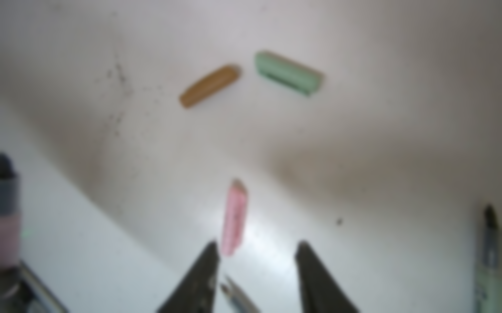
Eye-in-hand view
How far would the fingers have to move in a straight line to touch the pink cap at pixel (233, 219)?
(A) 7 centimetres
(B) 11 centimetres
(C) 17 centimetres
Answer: (A)
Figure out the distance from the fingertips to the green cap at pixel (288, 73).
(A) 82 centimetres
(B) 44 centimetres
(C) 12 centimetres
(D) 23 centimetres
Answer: (C)
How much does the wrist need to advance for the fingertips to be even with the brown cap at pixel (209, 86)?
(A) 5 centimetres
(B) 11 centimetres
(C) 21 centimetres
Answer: (B)
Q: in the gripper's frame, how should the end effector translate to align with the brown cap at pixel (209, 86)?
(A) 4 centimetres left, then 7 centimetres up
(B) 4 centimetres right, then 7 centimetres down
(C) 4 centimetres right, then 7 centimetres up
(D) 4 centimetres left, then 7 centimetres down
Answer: (A)
